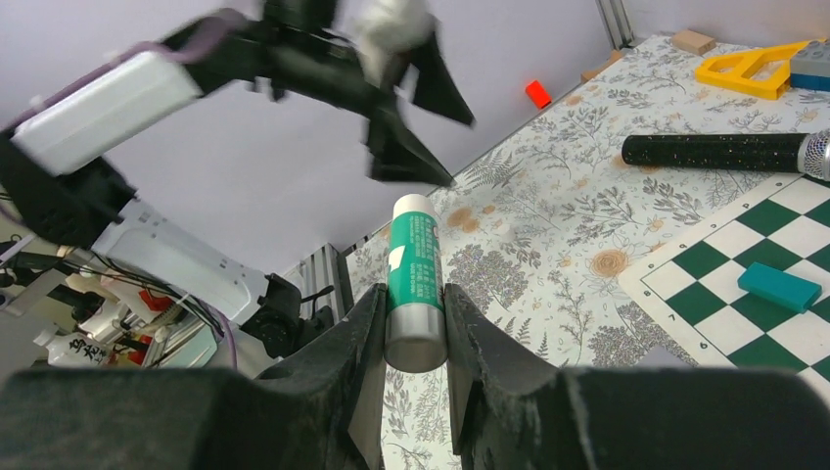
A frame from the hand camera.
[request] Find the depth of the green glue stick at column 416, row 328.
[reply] Depth: 12.2 centimeters.
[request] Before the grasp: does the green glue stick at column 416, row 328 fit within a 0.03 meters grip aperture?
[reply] yes
